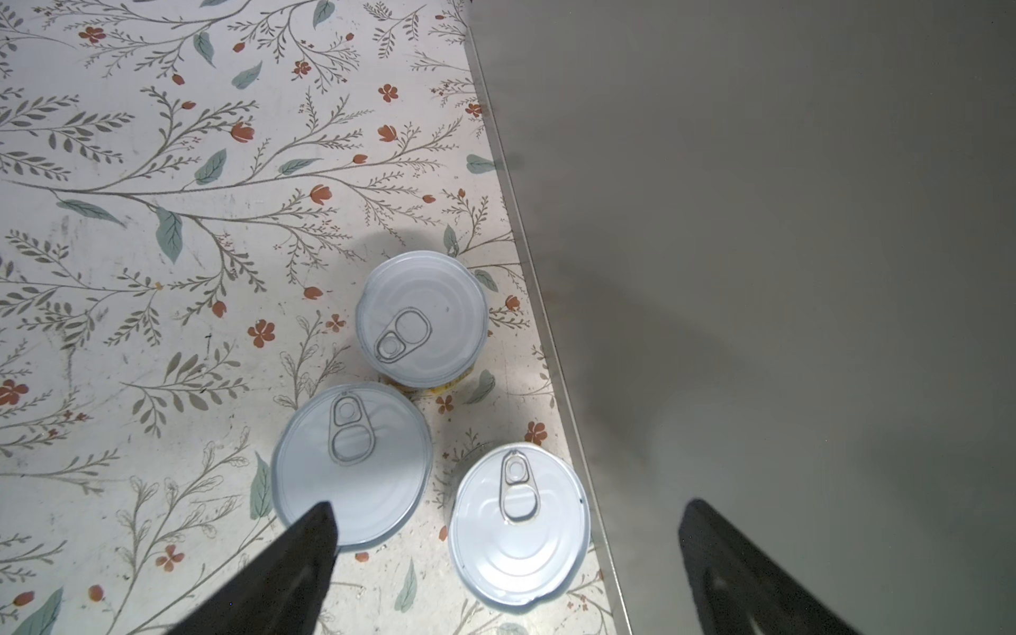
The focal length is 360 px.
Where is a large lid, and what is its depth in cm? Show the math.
Location: (520, 517)
Edges: (454, 506), (587, 546)
Size in the image = sqrt((587 - 454)^2 + (546 - 506)^2) = 139 px
Actual size: about 7.3 cm
Depth = focal length * actual size / size in the image = 360 * 7.3 / 139 = 18.9 cm
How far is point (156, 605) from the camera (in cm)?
19.2
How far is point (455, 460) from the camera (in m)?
0.242
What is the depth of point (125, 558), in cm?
19.5
